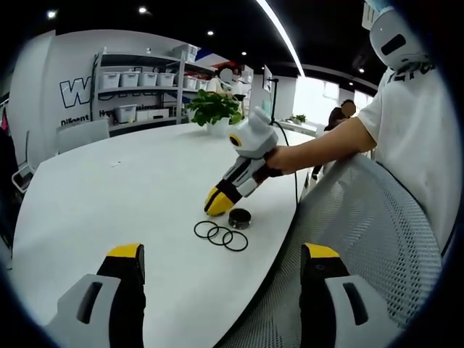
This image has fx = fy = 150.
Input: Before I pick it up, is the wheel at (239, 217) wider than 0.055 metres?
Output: No.
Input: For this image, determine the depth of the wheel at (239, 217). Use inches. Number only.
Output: 11
